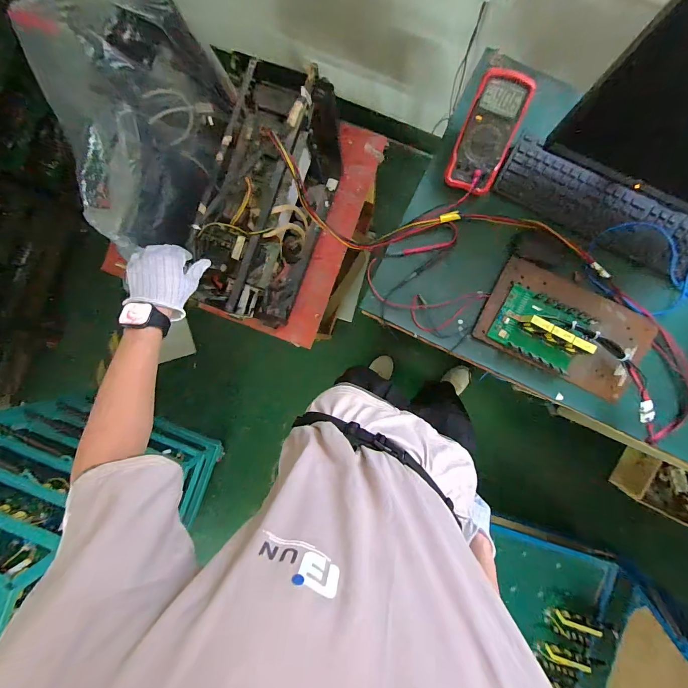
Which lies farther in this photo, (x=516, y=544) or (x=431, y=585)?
(x=516, y=544)

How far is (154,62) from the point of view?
62.2 centimetres

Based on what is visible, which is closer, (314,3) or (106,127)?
(106,127)

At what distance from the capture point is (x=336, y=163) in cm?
85.7

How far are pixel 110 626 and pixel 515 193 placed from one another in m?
0.872

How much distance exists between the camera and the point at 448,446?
0.598m

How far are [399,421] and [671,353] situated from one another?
60.6 centimetres

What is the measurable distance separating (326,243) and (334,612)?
808 mm

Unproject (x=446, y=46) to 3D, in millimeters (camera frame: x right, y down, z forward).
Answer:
(324, -941, 1051)

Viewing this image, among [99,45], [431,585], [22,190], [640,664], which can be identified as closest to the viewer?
[431,585]

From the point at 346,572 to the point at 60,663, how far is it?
0.170m

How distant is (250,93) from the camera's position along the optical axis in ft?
2.079

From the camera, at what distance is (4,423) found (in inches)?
42.99

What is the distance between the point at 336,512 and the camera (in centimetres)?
32.2

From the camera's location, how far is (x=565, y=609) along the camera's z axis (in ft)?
4.133

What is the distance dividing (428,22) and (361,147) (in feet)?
1.804

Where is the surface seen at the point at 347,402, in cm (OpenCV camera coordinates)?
(0.7, 10.3, 58.8)

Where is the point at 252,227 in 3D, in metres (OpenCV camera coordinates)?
(-0.171, -0.220, 0.624)

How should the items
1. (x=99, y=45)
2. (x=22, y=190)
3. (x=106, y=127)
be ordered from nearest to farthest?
(x=99, y=45)
(x=106, y=127)
(x=22, y=190)

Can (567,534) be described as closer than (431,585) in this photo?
No

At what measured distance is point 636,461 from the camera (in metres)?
1.016

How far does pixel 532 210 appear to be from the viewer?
0.725m

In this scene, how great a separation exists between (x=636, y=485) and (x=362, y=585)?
1.160 metres
